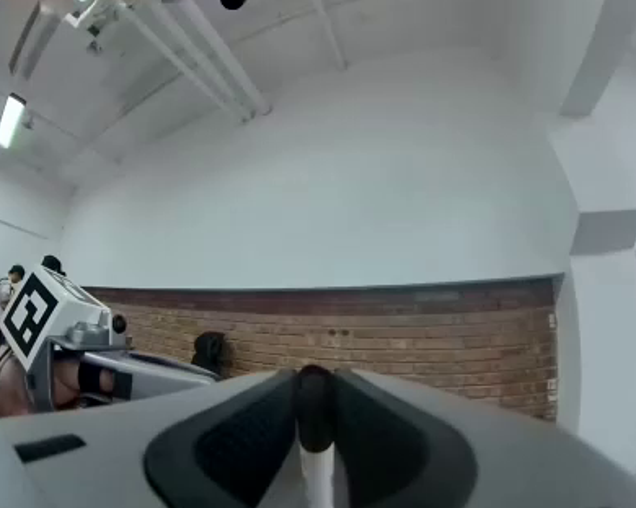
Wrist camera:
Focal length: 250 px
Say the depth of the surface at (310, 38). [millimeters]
1444 millimeters, roughly.
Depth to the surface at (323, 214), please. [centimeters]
It's about 133.2 centimeters away.
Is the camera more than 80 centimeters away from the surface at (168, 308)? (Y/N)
Y
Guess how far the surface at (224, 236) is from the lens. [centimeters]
It's about 154.9 centimeters away.
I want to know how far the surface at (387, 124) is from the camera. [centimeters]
135.2 centimeters, roughly.
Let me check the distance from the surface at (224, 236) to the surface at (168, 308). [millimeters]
Around 830 millimeters, point to point.
